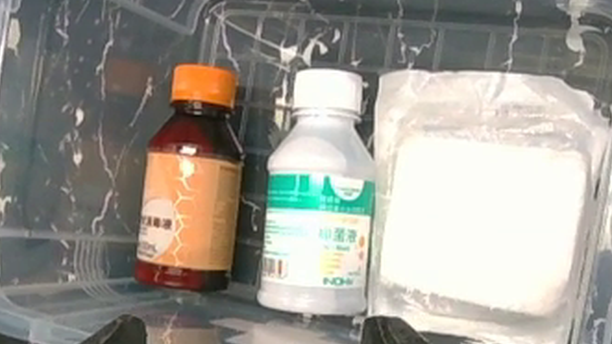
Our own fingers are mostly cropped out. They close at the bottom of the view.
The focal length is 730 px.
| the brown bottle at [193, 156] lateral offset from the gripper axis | Left 3.2cm |
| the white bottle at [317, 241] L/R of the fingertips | Right |
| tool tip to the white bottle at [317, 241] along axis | 10.3cm |
